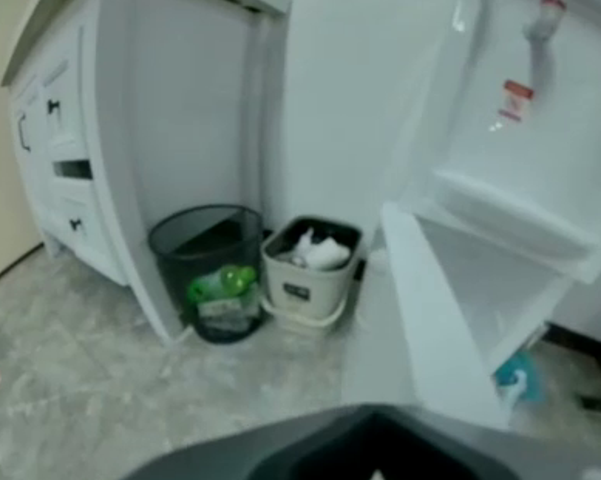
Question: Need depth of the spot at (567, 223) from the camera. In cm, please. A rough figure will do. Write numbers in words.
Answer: Seventeen centimetres.

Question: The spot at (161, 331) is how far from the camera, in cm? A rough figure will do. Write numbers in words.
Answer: Fifty-three centimetres.

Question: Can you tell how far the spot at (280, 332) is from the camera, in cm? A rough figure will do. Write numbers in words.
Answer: Fifty-seven centimetres.

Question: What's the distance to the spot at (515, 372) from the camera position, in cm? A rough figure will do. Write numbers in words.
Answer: Thirty-five centimetres.

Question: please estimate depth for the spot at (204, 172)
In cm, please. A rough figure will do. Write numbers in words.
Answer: Fifty-eight centimetres.

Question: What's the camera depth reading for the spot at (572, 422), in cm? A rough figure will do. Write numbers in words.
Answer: Twenty-two centimetres.

